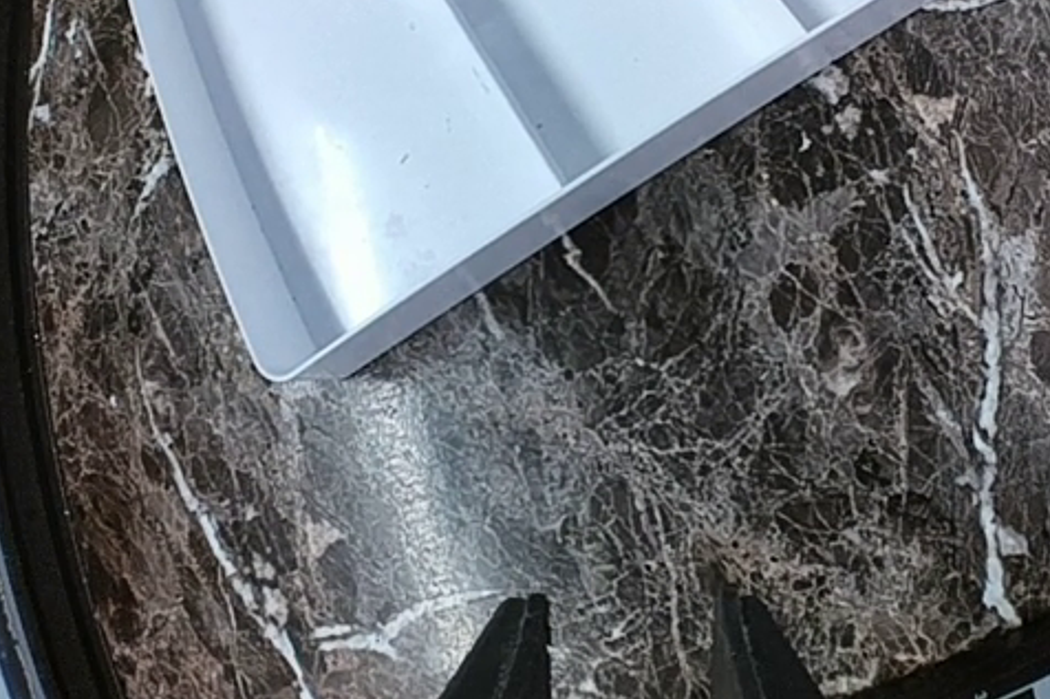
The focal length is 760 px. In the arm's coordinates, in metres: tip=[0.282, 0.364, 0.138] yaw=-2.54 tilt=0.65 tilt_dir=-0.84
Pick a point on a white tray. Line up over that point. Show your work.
White tray: pixel (440, 12)
Where the gripper would land: (675, 503)
Error right in the image ≈ -0.078 m
Error up in the image ≈ 0.162 m
Image right, in the arm's axes = (cos(yaw), sin(yaw)) = (cos(-2.54), sin(-2.54)) = (-0.824, -0.566)
Image up, in the arm's axes = (-sin(yaw), cos(yaw)) = (0.566, -0.824)
Move = error right · image right + error up · image up = -0.078 · (-0.824, -0.566) + 0.162 · (0.566, -0.824) = (0.156, -0.089) m
Goal = tip + move = (0.282, 0.364) + (0.156, -0.089) = (0.438, 0.275) m
Distance to move = √(0.156² + (-0.089)²) = 0.180 m
Lined up before the move (within 0.02 m)? 0.180 ≥ 0.02, so no
